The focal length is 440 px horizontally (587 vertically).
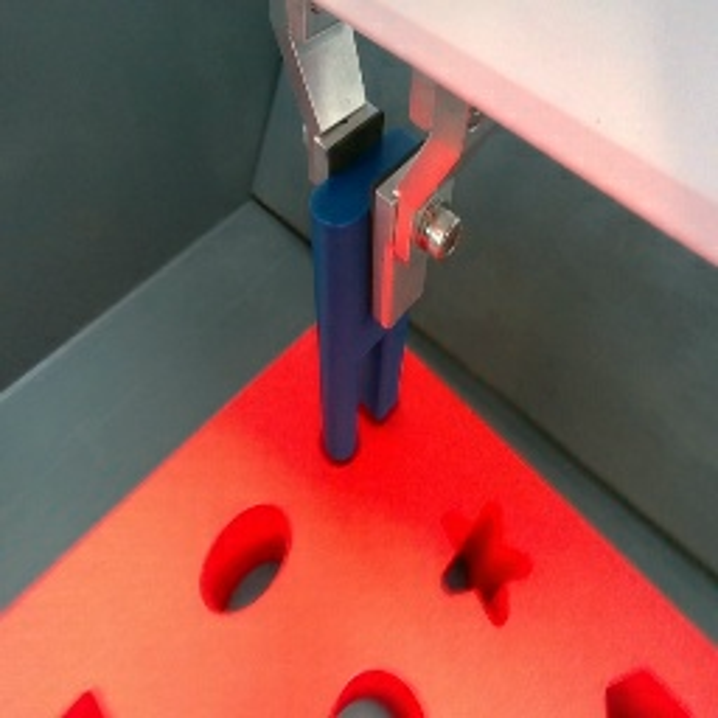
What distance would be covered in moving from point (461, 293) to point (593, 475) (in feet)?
0.367

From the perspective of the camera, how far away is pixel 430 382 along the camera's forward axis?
218 mm

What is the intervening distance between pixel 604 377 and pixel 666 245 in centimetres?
6.1

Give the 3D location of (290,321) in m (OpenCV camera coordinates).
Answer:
(-0.041, -0.019, 0.297)

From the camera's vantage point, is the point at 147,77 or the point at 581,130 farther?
the point at 147,77

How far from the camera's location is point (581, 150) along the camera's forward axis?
0.065 m

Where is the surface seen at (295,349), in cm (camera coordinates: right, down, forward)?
(-2.8, -0.4, 22.2)

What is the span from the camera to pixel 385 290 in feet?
0.434

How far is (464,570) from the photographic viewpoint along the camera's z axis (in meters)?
0.211

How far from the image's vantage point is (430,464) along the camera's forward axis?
0.196 metres

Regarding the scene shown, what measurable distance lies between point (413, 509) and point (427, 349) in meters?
0.123

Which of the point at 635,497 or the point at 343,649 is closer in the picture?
the point at 343,649

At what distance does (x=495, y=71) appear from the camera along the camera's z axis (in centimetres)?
7.0

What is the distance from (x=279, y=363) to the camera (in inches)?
8.54

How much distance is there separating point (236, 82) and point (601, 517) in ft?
1.044

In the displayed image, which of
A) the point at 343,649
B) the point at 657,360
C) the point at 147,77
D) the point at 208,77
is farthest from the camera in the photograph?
the point at 208,77

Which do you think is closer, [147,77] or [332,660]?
[332,660]

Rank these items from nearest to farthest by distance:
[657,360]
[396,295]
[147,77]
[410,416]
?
[396,295], [410,416], [657,360], [147,77]

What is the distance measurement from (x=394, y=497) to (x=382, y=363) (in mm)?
44

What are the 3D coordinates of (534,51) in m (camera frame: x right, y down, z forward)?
(0.028, -0.035, 0.066)

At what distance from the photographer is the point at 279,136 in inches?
13.32

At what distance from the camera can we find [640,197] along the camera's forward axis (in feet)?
0.205

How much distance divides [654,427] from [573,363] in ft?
0.157
